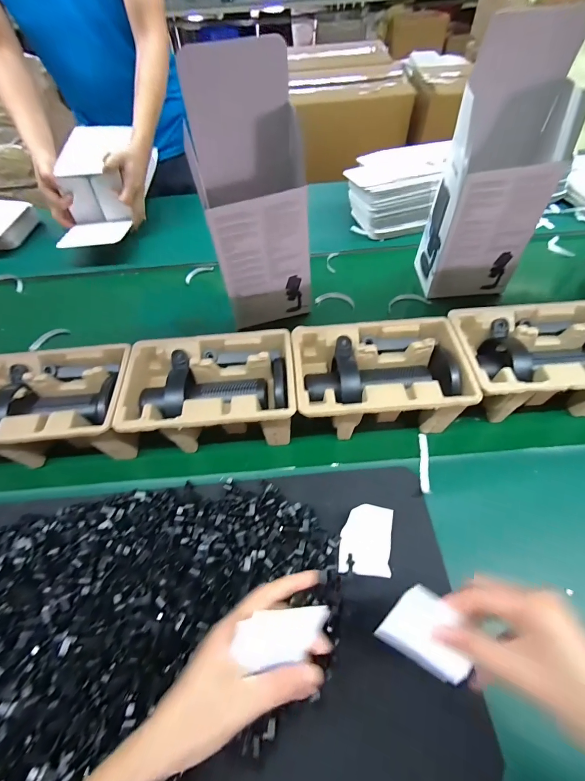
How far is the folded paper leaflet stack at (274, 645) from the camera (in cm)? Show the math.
Opposite edges: (231, 641), (329, 616)
Real span ≈ 7.5 cm
Span in the image = √((329 - 231)² + (641 - 616)²) = 101 px
Focal length ≈ 340 px
Distance from the camera = focal length · real span / span in the image = 340 · 7.5 / 101 = 25.2 cm
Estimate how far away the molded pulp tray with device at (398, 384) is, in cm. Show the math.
Opposite edges: (295, 386), (474, 374)
Real span ≈ 25.9 cm
Span in the image = √((474 - 295)² + (386 - 374)²) = 179 px
Distance from the camera = focal length · real span / span in the image = 340 · 25.9 / 179 = 49.2 cm
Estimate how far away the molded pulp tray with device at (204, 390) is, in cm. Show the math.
Opposite edges: (114, 413), (296, 399)
Real span ≈ 26.3 cm
Span in the image = √((296 - 114)² + (413 - 399)²) = 183 px
Distance from the camera = focal length · real span / span in the image = 340 · 26.3 / 183 = 48.9 cm
